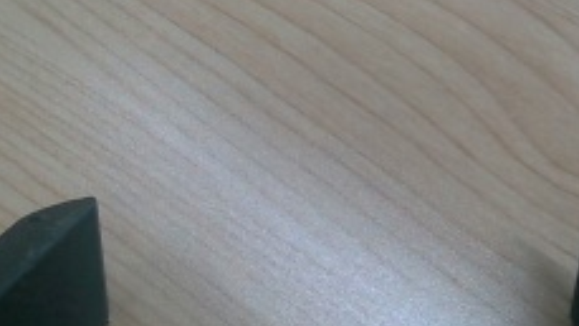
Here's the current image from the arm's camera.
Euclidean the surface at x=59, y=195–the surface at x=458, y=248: 8 cm
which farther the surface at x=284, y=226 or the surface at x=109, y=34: the surface at x=109, y=34
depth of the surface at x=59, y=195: 11 cm
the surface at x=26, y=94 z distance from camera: 13 cm
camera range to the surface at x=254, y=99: 13 cm
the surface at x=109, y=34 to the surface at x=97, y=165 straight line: 4 cm
